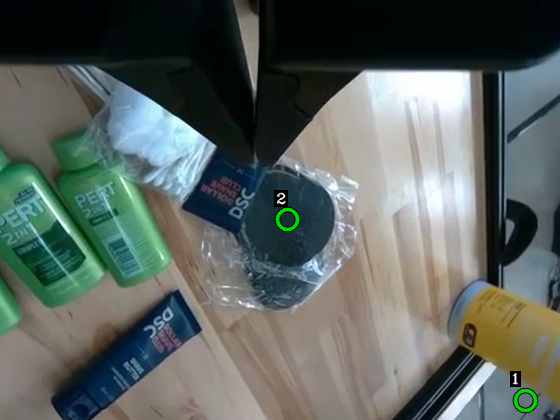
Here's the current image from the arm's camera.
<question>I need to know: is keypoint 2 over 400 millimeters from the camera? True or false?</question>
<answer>false</answer>
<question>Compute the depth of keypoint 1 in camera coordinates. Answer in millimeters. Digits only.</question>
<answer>4033</answer>
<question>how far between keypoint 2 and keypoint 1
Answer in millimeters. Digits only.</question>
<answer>5042</answer>
